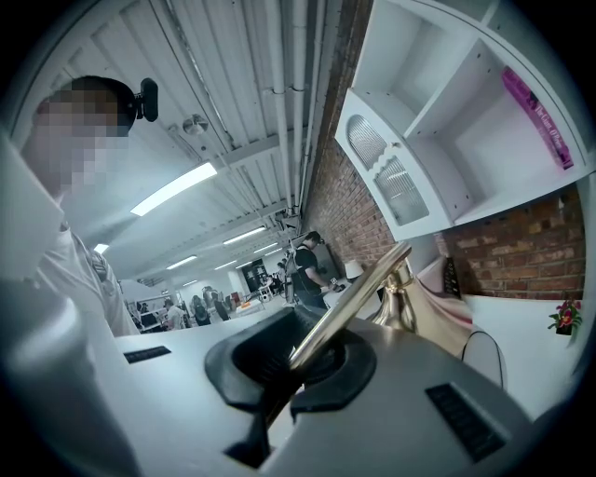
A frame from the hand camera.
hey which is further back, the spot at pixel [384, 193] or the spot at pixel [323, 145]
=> The spot at pixel [323, 145]
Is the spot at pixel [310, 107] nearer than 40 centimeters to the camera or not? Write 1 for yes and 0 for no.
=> 0
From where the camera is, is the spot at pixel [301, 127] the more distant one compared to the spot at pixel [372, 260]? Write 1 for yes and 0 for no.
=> 0
